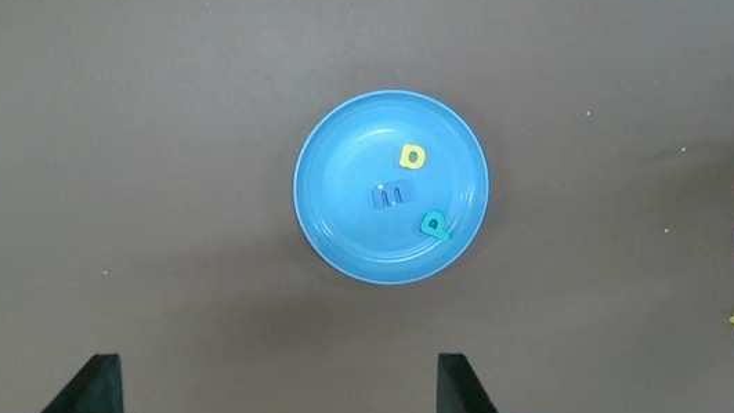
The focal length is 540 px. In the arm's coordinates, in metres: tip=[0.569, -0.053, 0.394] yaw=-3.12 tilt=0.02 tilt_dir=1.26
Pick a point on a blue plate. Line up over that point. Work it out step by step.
Blue plate: at (391, 177)
Spot straight below the gripper: (307, 185)
Offset right in the image ≈ 0.087 m
Offset up in the image ≈ 0.006 m
Image right, in the arm's axes = (cos(yaw), sin(yaw)) = (cos(-3.12), sin(-3.12)) = (-1.000, -0.022)
Image up, in the arm's axes = (-sin(yaw), cos(yaw)) = (0.022, -1.000)
Move = offset right × image right + offset up × image up = 0.087 × (-1.000, -0.022) + 0.006 × (0.022, -1.000) = (-0.087, -0.008) m
Goal = tip + move = (0.569, -0.053) + (-0.087, -0.008) = (0.482, -0.061) m
Length of the move = √((-0.087)² + (-0.008)²) = 0.087 m
Already lined up (within 0.02 m)? 0.087 ≥ 0.02, so no
